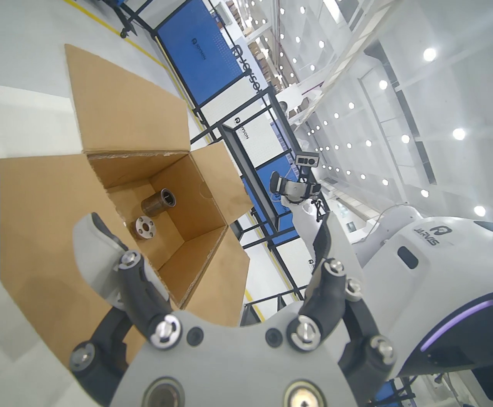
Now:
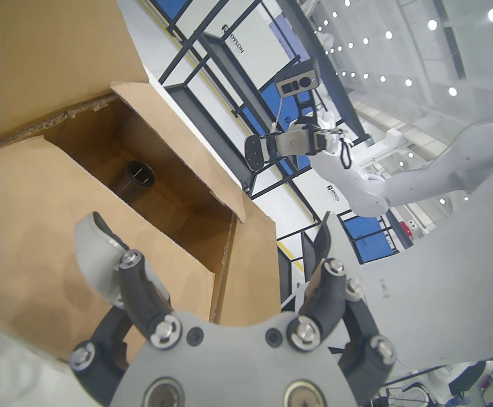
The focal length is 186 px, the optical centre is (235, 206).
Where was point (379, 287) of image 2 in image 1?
hidden
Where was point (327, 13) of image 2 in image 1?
[319, 121]
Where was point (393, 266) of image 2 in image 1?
hidden
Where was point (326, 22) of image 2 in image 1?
[318, 127]
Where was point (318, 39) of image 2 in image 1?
[298, 142]
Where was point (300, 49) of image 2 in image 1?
[290, 145]
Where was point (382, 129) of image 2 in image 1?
[362, 218]
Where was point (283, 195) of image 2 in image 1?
[268, 262]
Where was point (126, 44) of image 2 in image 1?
[183, 130]
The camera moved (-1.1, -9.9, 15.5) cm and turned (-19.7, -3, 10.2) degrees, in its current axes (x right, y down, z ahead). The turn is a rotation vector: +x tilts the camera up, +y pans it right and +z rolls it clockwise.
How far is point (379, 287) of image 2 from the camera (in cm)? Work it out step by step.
Match in image 1: hidden, so can't triangulate
Estimated depth ≈ 34.5 cm
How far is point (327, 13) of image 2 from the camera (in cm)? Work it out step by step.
Match in image 1: (319, 121)
Lens distortion: too large to triangulate
Estimated depth ≈ 429.4 cm
